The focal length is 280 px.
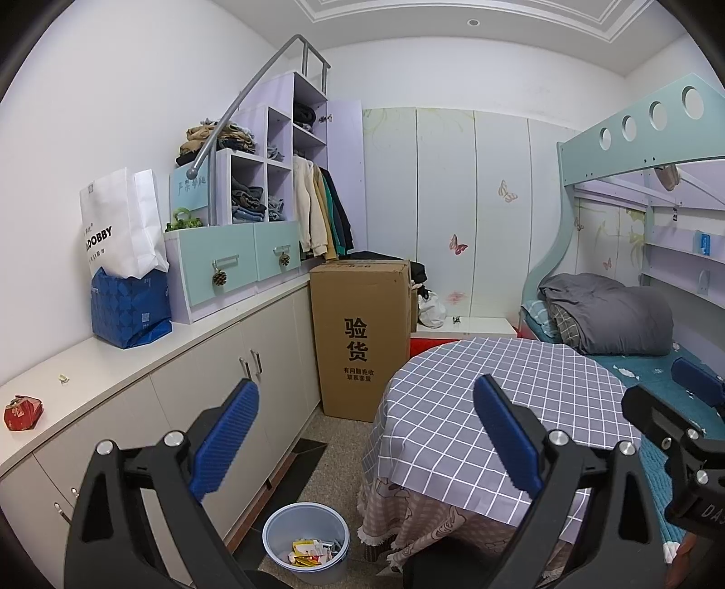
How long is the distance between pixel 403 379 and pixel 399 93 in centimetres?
192.9

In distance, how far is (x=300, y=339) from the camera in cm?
127.1

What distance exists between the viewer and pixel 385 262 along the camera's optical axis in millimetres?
1425

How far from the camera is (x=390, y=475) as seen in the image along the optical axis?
0.40 meters

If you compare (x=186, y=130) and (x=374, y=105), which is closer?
(x=186, y=130)

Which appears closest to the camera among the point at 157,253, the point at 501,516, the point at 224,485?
the point at 501,516

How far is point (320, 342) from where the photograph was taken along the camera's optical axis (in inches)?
54.04

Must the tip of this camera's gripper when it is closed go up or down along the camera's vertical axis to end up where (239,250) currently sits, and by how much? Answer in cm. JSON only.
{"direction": "up", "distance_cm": 22.8}

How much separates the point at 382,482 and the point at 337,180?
5.765 ft

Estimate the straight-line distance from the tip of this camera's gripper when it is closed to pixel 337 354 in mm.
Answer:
1265

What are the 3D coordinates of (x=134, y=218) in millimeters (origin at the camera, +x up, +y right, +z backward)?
(228, -622, -535)

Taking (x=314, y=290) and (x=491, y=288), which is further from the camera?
(x=491, y=288)

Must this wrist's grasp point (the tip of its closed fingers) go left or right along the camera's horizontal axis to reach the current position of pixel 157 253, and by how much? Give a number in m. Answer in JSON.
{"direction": "left", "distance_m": 0.572}

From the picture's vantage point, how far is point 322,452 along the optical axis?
3.968 ft

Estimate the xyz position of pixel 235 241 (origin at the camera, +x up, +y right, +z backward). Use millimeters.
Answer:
(222, -472, -925)

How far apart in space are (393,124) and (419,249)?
0.91 meters

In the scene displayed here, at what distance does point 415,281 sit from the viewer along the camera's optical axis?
1715 mm

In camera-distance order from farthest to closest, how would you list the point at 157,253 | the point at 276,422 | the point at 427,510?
the point at 276,422
the point at 157,253
the point at 427,510

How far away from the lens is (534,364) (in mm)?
592

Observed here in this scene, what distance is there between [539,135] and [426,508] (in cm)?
216.9

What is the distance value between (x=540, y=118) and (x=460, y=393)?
2.04 meters

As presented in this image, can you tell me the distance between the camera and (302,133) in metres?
1.40

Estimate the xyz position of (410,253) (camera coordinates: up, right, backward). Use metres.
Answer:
(0.329, 0.308, -1.863)

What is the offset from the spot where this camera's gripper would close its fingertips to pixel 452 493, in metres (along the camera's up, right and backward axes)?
(-0.220, 0.118, -0.165)

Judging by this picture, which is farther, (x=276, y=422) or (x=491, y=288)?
(x=491, y=288)

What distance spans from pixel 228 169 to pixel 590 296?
1924 mm

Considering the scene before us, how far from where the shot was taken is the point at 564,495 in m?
0.04
